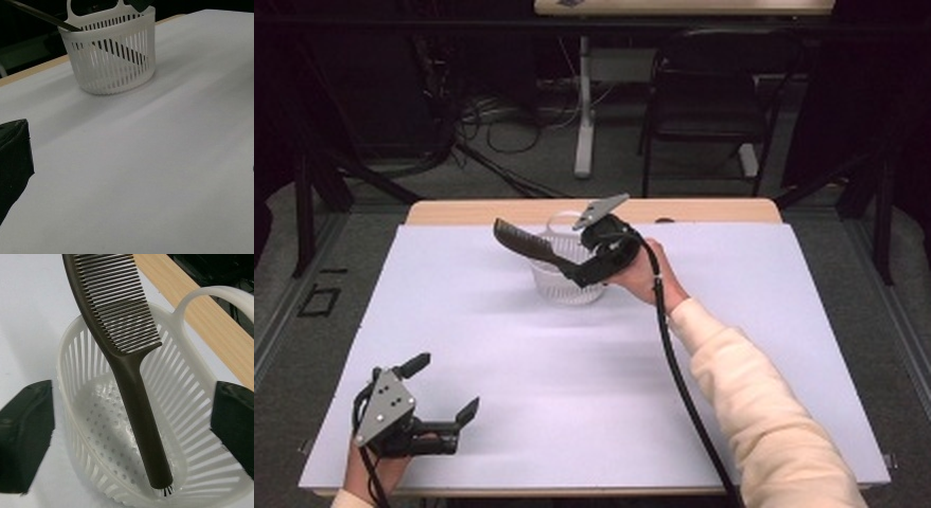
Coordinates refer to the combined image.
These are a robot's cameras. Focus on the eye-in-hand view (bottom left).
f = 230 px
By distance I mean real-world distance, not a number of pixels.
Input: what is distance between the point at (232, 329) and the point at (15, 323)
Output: Straight line: 29.2 cm.
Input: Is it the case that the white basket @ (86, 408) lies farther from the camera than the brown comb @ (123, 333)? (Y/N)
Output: Y
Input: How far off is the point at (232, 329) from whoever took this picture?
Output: About 33.9 cm from the camera.
